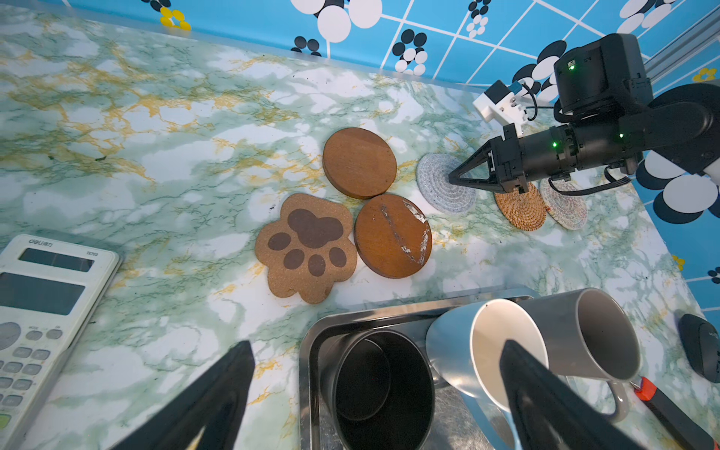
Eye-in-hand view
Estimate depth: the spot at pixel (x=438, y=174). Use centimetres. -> around 40.9cm
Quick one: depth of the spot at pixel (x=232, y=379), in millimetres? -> around 83mm
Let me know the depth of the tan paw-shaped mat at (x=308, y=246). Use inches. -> around 11.8in
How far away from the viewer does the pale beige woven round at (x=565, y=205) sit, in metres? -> around 0.475m
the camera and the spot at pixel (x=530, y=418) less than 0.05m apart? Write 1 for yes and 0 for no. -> 0
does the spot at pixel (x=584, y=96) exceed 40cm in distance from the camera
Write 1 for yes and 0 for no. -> 0
